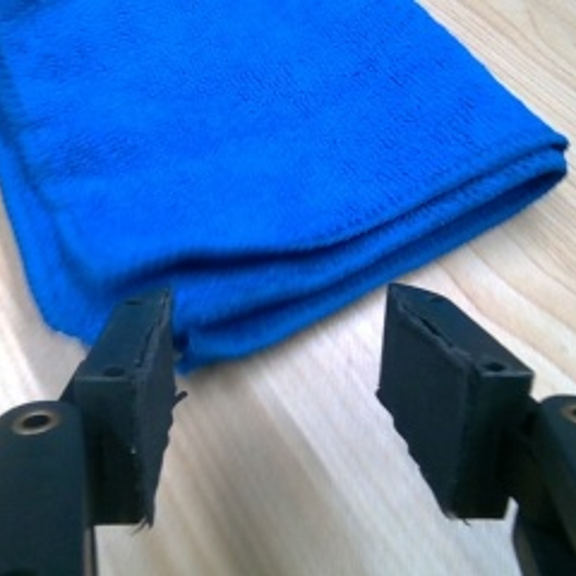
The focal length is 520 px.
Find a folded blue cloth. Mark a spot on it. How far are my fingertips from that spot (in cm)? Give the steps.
Where the fingertips would meet: pixel (278, 318), depth ≈ 11.2 cm
Folded blue cloth: pixel (246, 154), depth ≈ 16.1 cm
Forward = object depth − fingertip depth = 16.1 − 11.2 = 4.9 cm
Right of the fingertips ≈ -0.6 cm
Down from the fingertips ≈ -4.8 cm
Straight-line distance = √(forward² + right² + down²) = √(4.9² + (-0.6)² + (-4.8)²) = 6.9 cm
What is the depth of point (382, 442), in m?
0.131
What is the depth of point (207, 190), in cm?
15.2
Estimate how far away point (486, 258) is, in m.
0.160
